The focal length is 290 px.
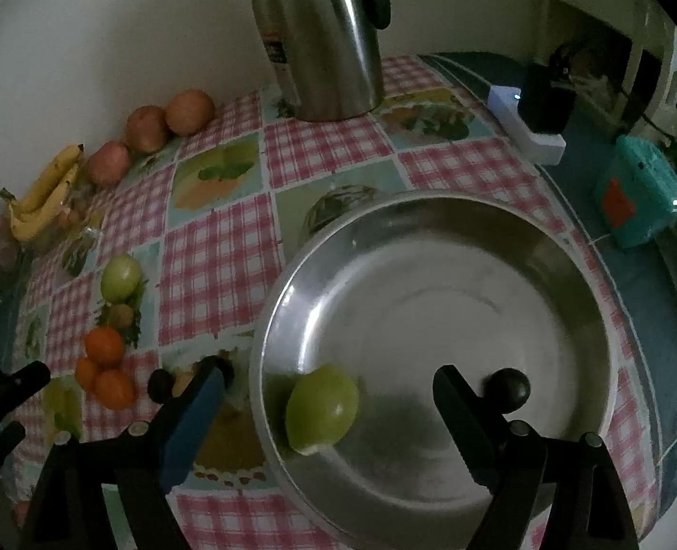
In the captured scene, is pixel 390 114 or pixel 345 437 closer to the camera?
pixel 345 437

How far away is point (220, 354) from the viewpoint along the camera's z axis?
199mm

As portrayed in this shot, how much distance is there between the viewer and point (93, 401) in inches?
7.66

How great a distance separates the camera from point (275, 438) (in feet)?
0.461

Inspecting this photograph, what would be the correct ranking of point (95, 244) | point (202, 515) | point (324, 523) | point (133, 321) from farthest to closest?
point (95, 244)
point (133, 321)
point (202, 515)
point (324, 523)

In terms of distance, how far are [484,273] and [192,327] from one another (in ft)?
0.748

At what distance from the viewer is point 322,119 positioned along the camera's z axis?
30.3 cm

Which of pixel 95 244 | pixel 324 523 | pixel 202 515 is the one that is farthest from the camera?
pixel 95 244

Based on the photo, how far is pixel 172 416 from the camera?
0.233 ft

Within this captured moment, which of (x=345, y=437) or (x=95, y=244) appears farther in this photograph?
(x=95, y=244)

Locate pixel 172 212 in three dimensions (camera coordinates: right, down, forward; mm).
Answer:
(-180, -70, 278)

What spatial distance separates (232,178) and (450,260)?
0.746 feet

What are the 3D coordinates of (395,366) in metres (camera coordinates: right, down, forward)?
(0.036, 0.058, 0.177)

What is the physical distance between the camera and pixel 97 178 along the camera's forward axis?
0.320m

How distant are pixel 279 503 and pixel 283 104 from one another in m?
0.433

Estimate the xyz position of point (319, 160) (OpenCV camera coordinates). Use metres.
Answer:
(-0.018, -0.112, 0.270)

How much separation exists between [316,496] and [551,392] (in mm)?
161

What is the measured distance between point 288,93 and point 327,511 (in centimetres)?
37.8

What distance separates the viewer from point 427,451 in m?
0.149

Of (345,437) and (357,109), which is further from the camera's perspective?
(357,109)

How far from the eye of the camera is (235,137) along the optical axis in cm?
32.1

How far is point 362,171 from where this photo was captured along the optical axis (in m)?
0.256

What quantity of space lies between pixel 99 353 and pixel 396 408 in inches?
9.62
